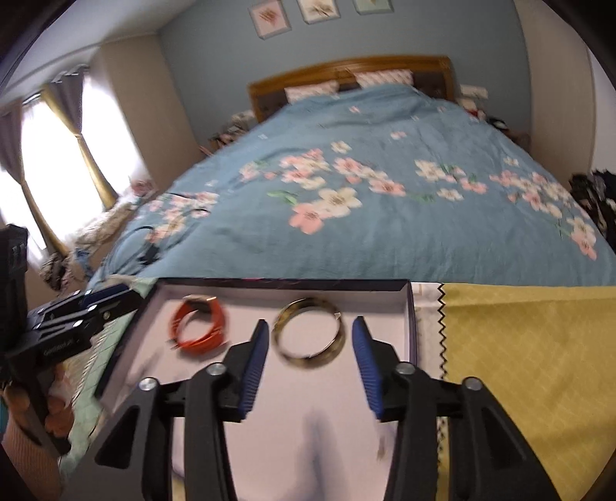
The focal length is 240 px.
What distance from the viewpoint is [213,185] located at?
0.900m

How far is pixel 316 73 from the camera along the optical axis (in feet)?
4.915

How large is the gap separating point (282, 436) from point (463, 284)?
192 millimetres

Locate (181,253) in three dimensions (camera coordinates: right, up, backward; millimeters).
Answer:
(-288, 31, -477)

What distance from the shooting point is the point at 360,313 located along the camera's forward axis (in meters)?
0.199

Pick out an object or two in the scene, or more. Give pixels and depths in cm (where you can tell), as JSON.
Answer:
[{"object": "bangle", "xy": [307, 333]}, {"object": "box", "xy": [411, 316], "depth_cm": 15.7}, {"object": "yellow cloth", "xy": [531, 355]}, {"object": "orange band", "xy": [198, 326]}]

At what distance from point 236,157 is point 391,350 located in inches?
43.63

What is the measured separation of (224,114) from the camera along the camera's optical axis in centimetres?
205.2

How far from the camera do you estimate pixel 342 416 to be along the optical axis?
0.463ft

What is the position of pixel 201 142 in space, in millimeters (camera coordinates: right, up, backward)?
(-1314, 1510, -2377)

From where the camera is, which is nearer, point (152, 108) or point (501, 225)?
point (501, 225)

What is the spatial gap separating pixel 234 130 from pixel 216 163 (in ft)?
4.535

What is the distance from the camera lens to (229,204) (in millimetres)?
535

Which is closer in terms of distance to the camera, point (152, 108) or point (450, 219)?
point (450, 219)

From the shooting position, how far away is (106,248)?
1.499 m

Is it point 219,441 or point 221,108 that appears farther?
point 221,108

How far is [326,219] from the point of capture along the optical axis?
0.421 meters
